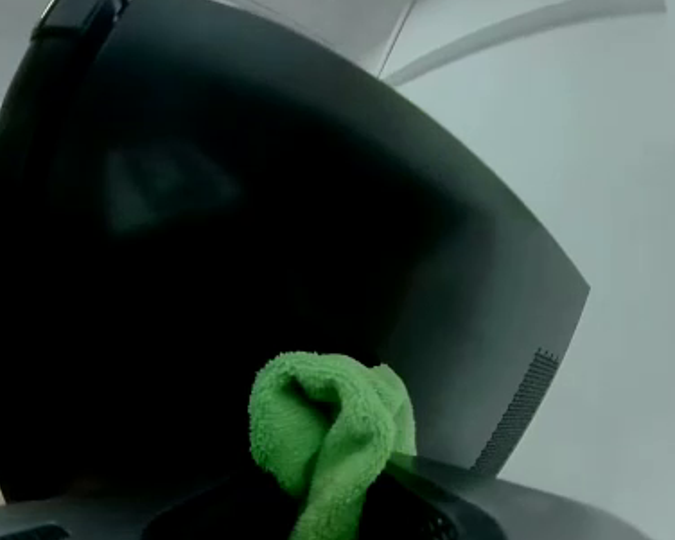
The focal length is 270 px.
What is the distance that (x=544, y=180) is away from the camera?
0.55 m

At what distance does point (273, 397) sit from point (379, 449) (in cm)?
3.5

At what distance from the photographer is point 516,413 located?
0.578 feet

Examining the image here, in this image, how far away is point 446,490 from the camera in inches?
2.12

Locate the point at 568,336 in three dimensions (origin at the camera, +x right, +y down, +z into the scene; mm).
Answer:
(201, 49, 191)

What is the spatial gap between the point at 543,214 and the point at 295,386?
68.2cm

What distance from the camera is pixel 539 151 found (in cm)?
58.0

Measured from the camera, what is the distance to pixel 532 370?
0.17m

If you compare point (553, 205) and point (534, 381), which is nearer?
point (534, 381)

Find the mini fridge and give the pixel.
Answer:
(198, 230)

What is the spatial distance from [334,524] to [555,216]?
2.257 ft

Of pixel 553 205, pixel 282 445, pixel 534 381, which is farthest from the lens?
pixel 553 205

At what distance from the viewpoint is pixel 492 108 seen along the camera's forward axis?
72.6 centimetres

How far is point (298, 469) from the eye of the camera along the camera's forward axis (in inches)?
2.69

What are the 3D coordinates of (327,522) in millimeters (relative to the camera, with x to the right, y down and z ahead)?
(-2, 73, 58)

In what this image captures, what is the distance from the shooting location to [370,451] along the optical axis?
0.07 m

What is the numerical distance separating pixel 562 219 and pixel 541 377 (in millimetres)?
488
